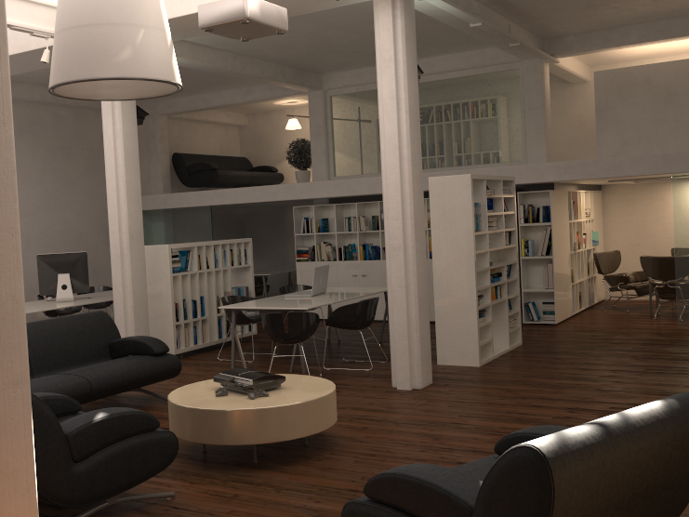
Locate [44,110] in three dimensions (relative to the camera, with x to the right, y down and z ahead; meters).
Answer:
(-6.52, -3.22, 17.52)

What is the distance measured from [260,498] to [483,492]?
3.02 meters

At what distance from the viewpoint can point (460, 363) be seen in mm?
11850

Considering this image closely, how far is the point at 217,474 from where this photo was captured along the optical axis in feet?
23.5

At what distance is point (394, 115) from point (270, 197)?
7880 millimetres

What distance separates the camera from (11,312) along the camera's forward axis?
493cm

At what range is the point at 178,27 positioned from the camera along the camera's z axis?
1151 cm

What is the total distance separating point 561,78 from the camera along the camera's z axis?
1945cm

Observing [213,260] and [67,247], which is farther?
[67,247]

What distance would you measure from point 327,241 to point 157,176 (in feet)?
17.0

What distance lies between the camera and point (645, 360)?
1168cm

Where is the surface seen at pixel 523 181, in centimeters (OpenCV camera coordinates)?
(323, -139, 1510)

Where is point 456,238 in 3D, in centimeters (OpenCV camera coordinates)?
(157, -28, 1175)

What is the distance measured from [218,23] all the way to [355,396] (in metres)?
4.84

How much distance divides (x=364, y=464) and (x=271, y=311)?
4.99 m

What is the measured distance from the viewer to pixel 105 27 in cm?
788

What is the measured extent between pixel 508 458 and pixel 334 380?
293 inches

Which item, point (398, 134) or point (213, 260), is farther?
point (213, 260)

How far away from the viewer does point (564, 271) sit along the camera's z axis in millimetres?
16036

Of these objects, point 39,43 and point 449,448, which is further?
point 39,43

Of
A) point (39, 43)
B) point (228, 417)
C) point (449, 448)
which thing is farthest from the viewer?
point (39, 43)

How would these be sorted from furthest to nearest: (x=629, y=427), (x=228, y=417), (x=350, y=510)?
1. (x=228, y=417)
2. (x=350, y=510)
3. (x=629, y=427)

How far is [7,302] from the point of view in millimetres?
4904
